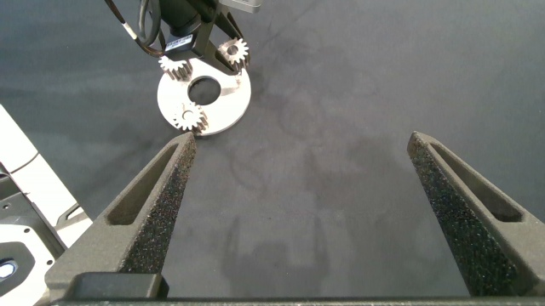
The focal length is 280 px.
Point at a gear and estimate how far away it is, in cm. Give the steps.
Position in the image: (179, 69)
Endpoints: (160, 65), (191, 72)
Apparent size = sqrt((191 - 160)**2 + (72 - 65)**2) = 32 px
Real size ~ 4.6 cm
Distance from the camera = focal length * real size / apparent size = 280 * 4.6 / 32 = 40.2 cm
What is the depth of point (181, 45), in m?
0.280
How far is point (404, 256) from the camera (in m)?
0.349
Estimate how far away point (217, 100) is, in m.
0.404
